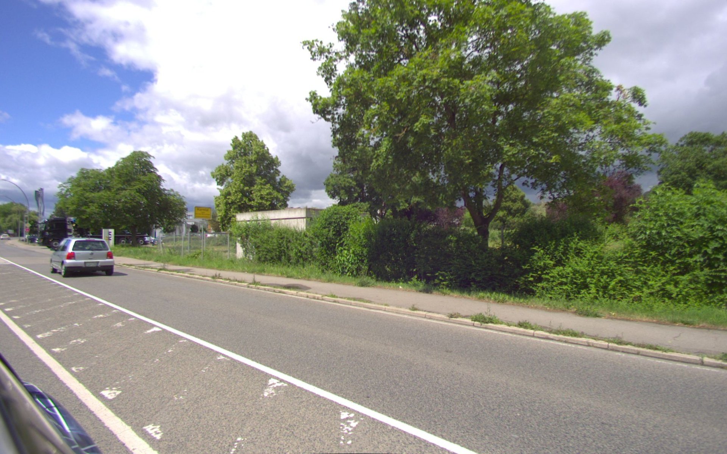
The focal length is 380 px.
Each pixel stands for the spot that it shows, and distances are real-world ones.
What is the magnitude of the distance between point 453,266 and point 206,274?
383 inches

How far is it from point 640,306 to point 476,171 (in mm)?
4724

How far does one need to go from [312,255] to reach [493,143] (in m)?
9.14

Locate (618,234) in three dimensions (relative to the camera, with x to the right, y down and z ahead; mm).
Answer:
(5966, 189, 8652)

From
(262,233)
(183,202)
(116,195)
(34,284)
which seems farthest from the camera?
(183,202)

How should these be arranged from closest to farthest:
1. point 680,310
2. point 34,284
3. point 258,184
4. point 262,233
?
point 680,310
point 34,284
point 262,233
point 258,184

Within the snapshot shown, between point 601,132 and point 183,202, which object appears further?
point 183,202

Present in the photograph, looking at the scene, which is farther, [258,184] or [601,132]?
[258,184]

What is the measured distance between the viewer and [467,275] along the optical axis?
10.7 meters

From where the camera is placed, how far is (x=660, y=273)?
791cm

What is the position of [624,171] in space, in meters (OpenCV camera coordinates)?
(7.00, -1.38, 9.91)

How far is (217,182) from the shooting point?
39.1m

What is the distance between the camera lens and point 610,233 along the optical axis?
898 centimetres

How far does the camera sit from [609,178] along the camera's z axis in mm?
10943

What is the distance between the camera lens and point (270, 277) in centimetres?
1414

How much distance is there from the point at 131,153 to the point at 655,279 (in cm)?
4637

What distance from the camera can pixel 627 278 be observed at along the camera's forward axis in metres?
8.33

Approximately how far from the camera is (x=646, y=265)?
8.22 m

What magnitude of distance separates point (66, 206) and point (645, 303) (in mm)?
45746

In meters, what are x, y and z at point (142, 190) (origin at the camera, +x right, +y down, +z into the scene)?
(-22.59, -3.61, 39.70)

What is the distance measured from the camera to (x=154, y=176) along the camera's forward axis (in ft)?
134

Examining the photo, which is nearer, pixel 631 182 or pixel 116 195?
pixel 631 182

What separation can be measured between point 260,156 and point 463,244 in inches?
1217
